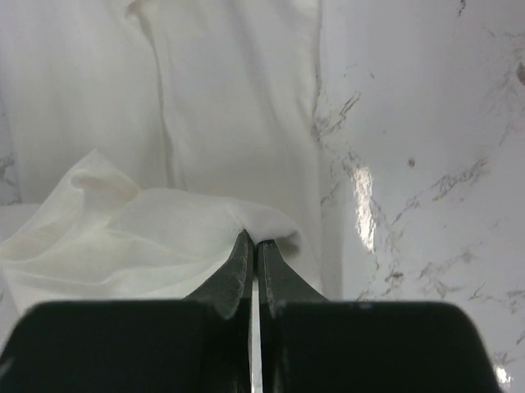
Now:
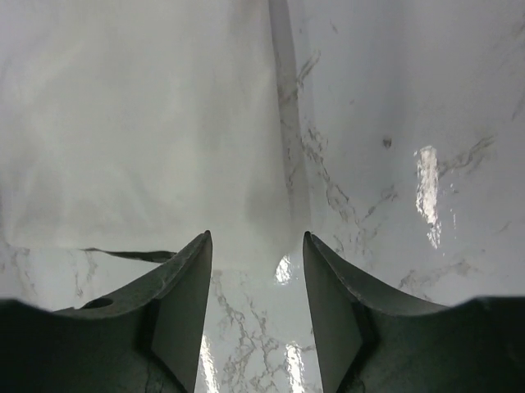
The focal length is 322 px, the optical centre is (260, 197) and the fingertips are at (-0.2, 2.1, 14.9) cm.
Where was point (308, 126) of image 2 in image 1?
[349, 150]
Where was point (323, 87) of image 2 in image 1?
[362, 119]
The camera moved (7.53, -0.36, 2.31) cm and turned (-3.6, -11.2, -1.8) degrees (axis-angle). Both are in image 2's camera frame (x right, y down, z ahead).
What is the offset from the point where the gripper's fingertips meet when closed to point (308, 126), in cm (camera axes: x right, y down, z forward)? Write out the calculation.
In image 1: (349, 150)
Lens distortion: small
Without the rotation = (349, 150) rotated by (3.6, 11.2, 1.8) degrees = (425, 129)
Disparity in x = 425 - 308 = 117 px
Pixels from centre = 425 - 260 = 165 px
Depth = (focal length * move right - pixels from centre * move ahead) / disparity = (322 * 7.53 - 165 * 2.31) / 117 = (2424.66 - 381.15) / 117 = 2043.51 / 117 = 17.5 cm
Right of the camera = (x - centre x) * depth / focal length = (308 - 260) * 17.5 / 322 = 2.6 cm
Down from the camera = (y - centre y) * depth / focal length = (126 - 197) * 17.5 / 322 = -3.9 cm
Offset = (right, down, depth) - fingertips = (2.6, -3.9, 17.5) - (-0.2, 2.1, 14.9) = (2.8, -6.0, 2.6) cm
Would closing now pinch that exact spot? no
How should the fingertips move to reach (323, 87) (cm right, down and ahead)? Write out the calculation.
In image 1: (362, 119)
Lens distortion: small
Without the rotation = (362, 119) rotated by (3.6, 11.2, 1.8) degrees = (443, 94)
Disparity in x = 443 - 323 = 120 px
Pixels from centre = 443 - 260 = 183 px
Depth = (focal length * move right - pixels from centre * move ahead) / disparity = (322 * 7.53 - 183 * 2.31) / 120 = (2424.66 - 422.73) / 120 = 2001.93 / 120 = 16.7 cm
Right of the camera = (x - centre x) * depth / focal length = (323 - 260) * 16.7 / 322 = 3.3 cm
Down from the camera = (y - centre y) * depth / focal length = (87 - 197) * 16.7 / 322 = -5.7 cm
Offset = (right, down, depth) - fingertips = (3.3, -5.7, 16.7) - (-0.2, 2.1, 14.9) = (3.5, -7.8, 1.8) cm
Would closing now pinch that exact spot? no
